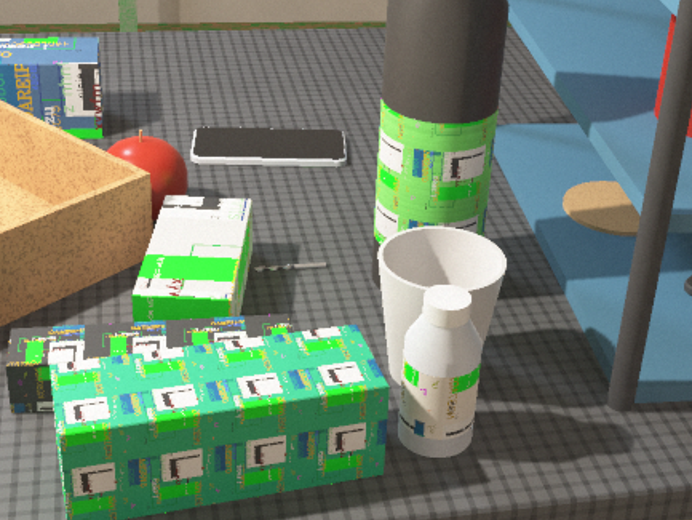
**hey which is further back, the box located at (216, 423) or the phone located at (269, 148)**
The phone

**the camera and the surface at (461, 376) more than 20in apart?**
Yes

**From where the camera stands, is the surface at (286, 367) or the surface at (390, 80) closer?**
The surface at (286, 367)

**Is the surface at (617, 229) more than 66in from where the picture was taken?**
No

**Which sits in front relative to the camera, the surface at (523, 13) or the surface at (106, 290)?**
The surface at (106, 290)

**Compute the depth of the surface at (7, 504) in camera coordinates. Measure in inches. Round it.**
Approximately 29in

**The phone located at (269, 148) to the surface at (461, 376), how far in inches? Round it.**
Approximately 18in

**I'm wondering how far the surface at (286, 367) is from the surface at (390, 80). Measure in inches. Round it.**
Approximately 10in

